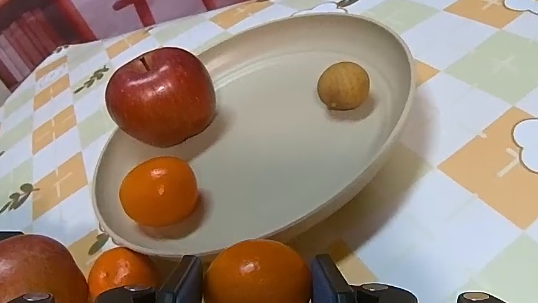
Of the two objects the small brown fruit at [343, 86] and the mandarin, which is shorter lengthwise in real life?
The small brown fruit
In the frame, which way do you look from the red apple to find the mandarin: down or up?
Down
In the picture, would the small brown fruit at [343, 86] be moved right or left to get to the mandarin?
Left
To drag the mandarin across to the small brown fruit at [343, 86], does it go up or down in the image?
Up
